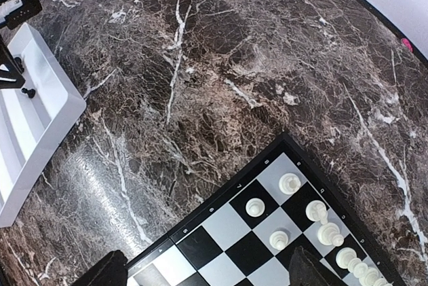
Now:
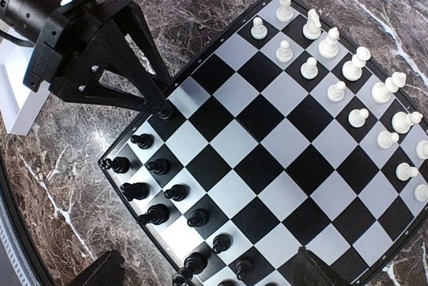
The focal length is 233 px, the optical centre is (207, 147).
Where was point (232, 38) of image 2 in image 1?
[224, 209]
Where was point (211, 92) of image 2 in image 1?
[197, 268]
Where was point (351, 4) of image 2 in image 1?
[369, 150]
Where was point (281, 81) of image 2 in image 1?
[269, 267]
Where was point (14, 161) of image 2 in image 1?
[2, 244]
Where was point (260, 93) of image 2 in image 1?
[246, 277]
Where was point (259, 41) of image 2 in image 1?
[254, 219]
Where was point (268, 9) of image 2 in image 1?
[271, 170]
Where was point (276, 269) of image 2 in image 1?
out of view
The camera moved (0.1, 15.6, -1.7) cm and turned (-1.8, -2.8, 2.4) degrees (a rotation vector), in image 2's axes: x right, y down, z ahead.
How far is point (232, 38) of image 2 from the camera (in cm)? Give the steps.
Same point in image 1: (224, 209)
Lens distortion: too large to triangulate
Depth ~ 21.5 cm
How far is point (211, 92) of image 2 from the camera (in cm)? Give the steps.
Same point in image 1: (197, 268)
Lens distortion: too large to triangulate
Depth ~ 21.5 cm
